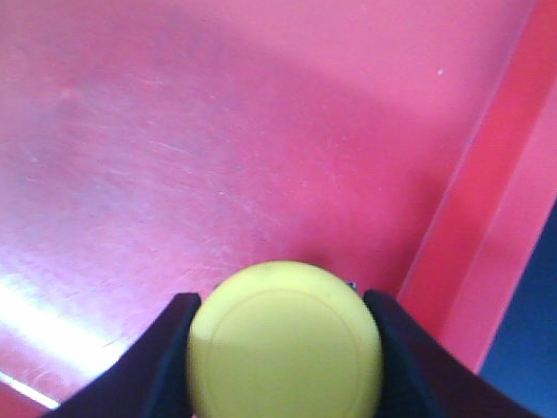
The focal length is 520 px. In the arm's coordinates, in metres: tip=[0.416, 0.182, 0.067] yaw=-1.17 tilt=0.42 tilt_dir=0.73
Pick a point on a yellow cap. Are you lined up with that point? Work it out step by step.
Yellow cap: at (285, 358)
Spot straight below the gripper: (280, 332)
Gap right in the image ≈ 0.003 m
Gap up in the image ≈ 0.000 m
Image right, in the arm's axes = (cos(yaw), sin(yaw)) = (cos(-1.17), sin(-1.17)) = (0.390, -0.921)
Image up, in the arm's axes = (-sin(yaw), cos(yaw)) = (0.921, 0.390)
Move = gap right × image right + gap up × image up = 0.003 × (0.390, -0.921) + 0.000 × (0.921, 0.390) = (0.001, -0.003) m
Target = tip + move = (0.416, 0.182) + (0.001, -0.003) = (0.417, 0.179) m
Distance to move = √(0.001² + (-0.003)²) = 0.003 m
Lined up (within 0.02 m)? 0.003 < 0.02, so yes
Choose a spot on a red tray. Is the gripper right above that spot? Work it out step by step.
Red tray: at (162, 129)
Spot straight below the gripper: (280, 332)
Gap right in the image ≈ -0.057 m
Gap up in the image ≈ 0.061 m
Image right, in the arm's axes = (cos(yaw), sin(yaw)) = (cos(-1.17), sin(-1.17)) = (0.390, -0.921)
Image up, in the arm's axes = (-sin(yaw), cos(yaw)) = (0.921, 0.390)
Move = gap right × image right + gap up × image up = -0.057 × (0.390, -0.921) + 0.061 × (0.921, 0.390) = (0.034, 0.076) m
Target = tip + move = (0.416, 0.182) + (0.034, 0.076) = (0.450, 0.258) m
Distance to move = √(0.034² + 0.076²) = 0.083 m
Lined up (within 0.02 m)? 0.083 ≥ 0.02, so no
